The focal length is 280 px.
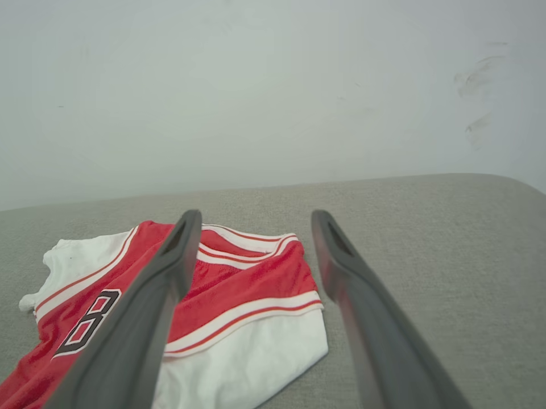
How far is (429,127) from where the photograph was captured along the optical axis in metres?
0.567

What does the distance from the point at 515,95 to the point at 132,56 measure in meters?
0.734

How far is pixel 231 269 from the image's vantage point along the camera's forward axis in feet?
0.925

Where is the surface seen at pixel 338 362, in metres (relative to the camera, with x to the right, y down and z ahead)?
(0.050, 0.121, 0.215)

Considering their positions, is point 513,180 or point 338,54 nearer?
point 513,180

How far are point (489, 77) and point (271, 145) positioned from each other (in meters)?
0.423

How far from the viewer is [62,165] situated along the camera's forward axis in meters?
0.643

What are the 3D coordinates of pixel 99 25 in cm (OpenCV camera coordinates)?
(-32.5, -33.7, 48.3)

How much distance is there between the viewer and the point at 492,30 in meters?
0.477

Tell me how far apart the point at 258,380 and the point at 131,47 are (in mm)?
586

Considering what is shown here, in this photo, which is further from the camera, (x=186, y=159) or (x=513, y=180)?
(x=186, y=159)

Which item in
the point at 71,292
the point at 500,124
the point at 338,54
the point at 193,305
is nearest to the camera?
the point at 193,305

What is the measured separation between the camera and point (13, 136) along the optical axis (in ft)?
1.988

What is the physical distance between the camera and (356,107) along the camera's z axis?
552 millimetres

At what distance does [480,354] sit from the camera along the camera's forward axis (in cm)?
21.3

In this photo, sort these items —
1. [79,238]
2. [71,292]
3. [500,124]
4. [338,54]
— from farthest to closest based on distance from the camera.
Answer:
[500,124]
[338,54]
[79,238]
[71,292]

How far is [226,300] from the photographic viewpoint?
0.235 metres

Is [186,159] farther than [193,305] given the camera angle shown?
Yes

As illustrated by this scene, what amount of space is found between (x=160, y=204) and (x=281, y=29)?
1.219ft

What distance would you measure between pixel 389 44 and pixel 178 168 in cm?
49.1

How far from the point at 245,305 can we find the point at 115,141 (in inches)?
21.78

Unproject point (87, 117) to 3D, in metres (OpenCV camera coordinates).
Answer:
(-0.409, -0.192, 0.576)

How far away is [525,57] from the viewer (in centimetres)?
49.5
